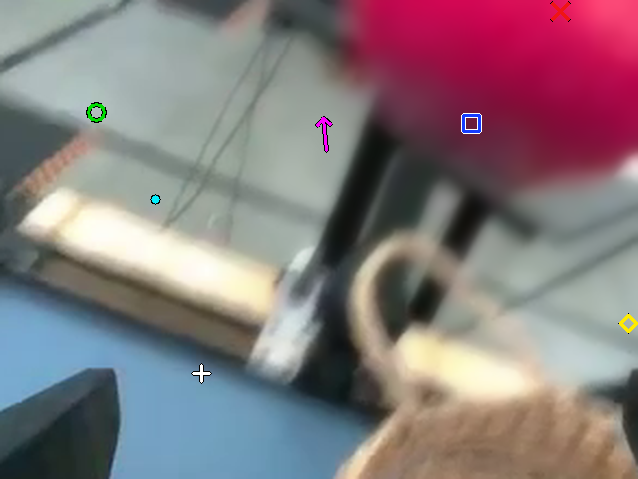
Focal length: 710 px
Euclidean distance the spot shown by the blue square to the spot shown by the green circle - 2.88 m
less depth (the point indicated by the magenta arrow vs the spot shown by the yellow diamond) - the spot shown by the yellow diamond
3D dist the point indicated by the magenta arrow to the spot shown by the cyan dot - 1.19 m
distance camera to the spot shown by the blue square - 0.13 m
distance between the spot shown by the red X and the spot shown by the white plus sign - 0.64 m
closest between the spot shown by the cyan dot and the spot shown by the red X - the spot shown by the red X
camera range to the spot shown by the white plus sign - 0.71 m
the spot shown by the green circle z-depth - 2.82 m
